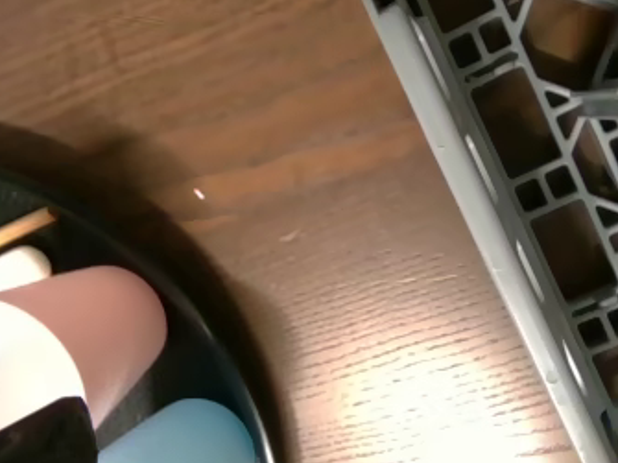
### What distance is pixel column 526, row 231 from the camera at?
The camera is 9.5 inches from pixel column 526, row 231.

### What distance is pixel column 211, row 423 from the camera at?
The camera is 11.8 inches from pixel column 211, row 423.

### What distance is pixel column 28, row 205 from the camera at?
The camera is 12.6 inches from pixel column 28, row 205.

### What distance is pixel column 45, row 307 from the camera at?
The camera is 9.5 inches from pixel column 45, row 307.

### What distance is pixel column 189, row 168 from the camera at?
The camera is 11.9 inches from pixel column 189, row 168.

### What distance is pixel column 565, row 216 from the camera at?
The camera is 9.8 inches from pixel column 565, row 216.

